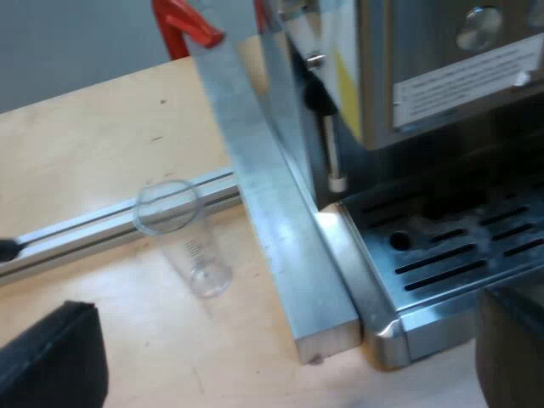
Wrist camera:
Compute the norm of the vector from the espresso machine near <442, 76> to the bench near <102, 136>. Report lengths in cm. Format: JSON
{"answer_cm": 49.7}

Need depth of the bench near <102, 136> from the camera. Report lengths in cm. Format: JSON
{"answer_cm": 63.0}

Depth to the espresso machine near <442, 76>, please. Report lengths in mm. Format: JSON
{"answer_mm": 224}

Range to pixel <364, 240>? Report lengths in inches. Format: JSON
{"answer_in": 16.3}

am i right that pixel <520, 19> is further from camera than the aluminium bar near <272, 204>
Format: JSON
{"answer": false}

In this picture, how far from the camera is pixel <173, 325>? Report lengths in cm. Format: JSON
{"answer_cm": 46.1}

